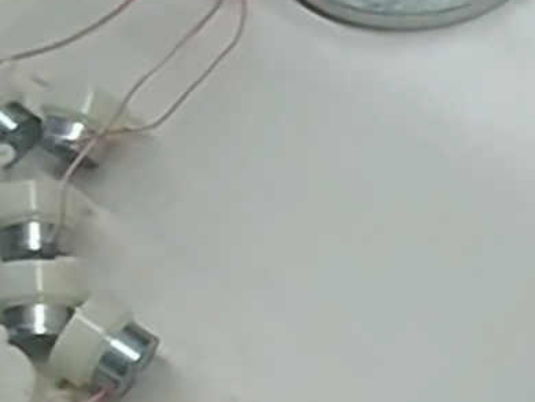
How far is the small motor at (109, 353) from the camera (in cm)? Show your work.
Edges: (123, 307), (72, 387)
Real span ≈ 3.2 cm
Span in pixels = sqrt((123 - 72)^2 + (387 - 307)^2) = 95 px
Focal length ≈ 980 px
Distance = focal length * real span / span in pixels = 980 * 3.2 / 95 = 33.0 cm
